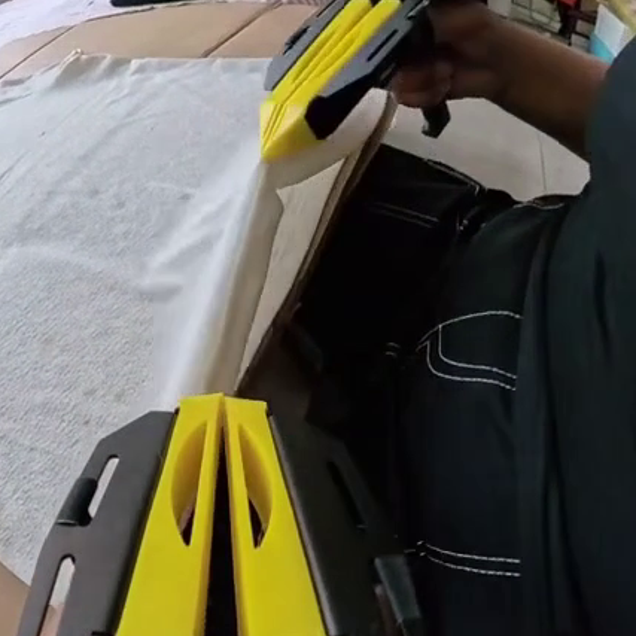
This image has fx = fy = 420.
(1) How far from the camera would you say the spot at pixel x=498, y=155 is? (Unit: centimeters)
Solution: The spot at pixel x=498, y=155 sits about 175.4 centimeters away.
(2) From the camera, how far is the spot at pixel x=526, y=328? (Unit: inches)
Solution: 11.6 inches from the camera.
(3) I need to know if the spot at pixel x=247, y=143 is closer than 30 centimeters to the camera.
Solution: No
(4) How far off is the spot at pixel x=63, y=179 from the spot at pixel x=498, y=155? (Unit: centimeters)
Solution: Around 179.7 centimeters.
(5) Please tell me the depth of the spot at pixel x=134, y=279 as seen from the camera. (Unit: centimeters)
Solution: Close to 33.7 centimeters.
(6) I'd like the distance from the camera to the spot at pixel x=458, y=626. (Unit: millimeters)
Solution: Estimated at 237 millimeters.
